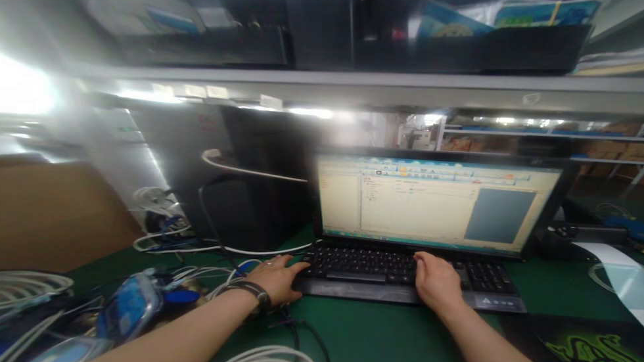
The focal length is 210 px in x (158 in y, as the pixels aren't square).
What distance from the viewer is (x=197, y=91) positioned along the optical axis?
1.427 ft

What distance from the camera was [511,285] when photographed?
278 millimetres

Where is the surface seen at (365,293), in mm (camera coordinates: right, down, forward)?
(75, 271, 352)

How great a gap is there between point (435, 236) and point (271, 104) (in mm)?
425

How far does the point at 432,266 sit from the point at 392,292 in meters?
0.109

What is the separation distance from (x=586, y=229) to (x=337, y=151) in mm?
598

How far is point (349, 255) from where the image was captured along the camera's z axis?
0.448 m

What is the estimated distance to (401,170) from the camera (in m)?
0.347

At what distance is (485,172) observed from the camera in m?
0.283

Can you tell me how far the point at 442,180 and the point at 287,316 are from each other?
397 millimetres

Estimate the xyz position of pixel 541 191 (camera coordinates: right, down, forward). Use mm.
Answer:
(350, 18, 249)

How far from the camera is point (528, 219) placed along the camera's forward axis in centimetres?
27.2

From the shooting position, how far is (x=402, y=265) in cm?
38.3

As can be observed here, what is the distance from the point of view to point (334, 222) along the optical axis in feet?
1.490

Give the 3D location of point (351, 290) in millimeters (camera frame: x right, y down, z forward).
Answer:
(52, 267, 364)

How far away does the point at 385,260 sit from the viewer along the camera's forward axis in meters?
0.407

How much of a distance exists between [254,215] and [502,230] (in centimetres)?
66.8

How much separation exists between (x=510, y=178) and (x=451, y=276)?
0.233 m
